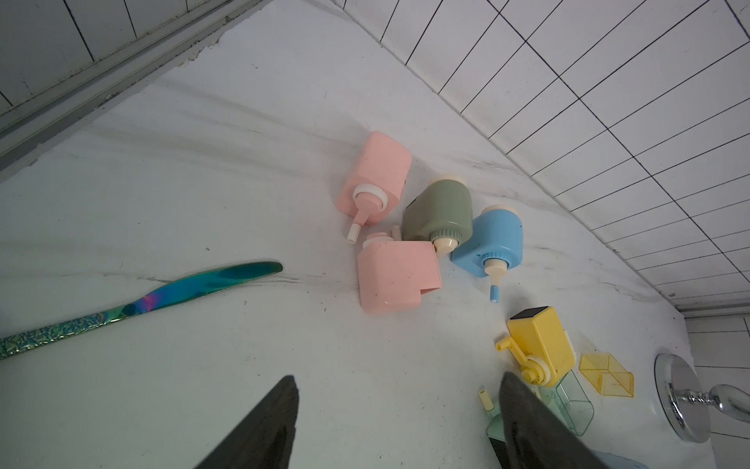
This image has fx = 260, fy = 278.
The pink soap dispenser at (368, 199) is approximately 0.053 metres in width.
